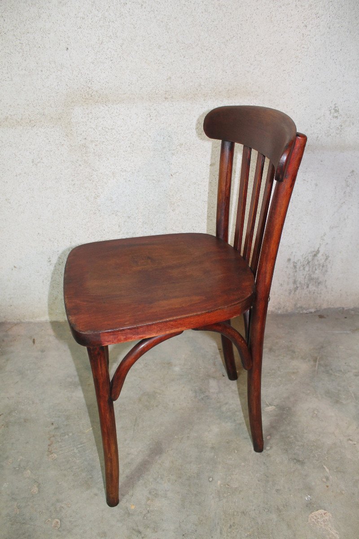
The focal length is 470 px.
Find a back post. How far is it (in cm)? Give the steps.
Location: (224, 232)
Edge pixels: (224, 140), (230, 379)
Size in the image = √((230 - 224)² + (379 - 140)²) = 239 px
Actual size ≈ 66.2 cm
Distance = focal length × actual size / size in the image = 470 × 66.2 / 239 = 130.2 cm
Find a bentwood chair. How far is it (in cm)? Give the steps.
Location: (190, 273)
Edge pixels: (107, 502), (293, 122)
Size in the image = √((293 - 107)² + (502 - 122)²) = 423 px
Actual size ≈ 96.8 cm
Distance = focal length × actual size / size in the image = 470 × 96.8 / 423 = 107.6 cm
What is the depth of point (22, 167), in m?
1.509
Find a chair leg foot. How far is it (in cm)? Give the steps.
Location: (105, 421)
Edge pixels: (98, 346), (115, 505)
Size in the image = √((115 - 98)² + (505 - 346)²) = 160 px
Actual size ≈ 35.2 cm
Distance = focal length × actual size / size in the image = 470 × 35.2 / 160 = 103.4 cm
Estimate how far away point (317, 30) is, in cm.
136.2
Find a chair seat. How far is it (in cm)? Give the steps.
Location: (153, 286)
Edge pixels: (65, 298), (253, 275)
Size in the image = √((253 - 65)² + (298 - 275)²) = 189 px
Actual size ≈ 43.0 cm
Distance = focal length × actual size / size in the image = 470 × 43.0 / 189 = 106.9 cm
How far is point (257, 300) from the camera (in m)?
1.084
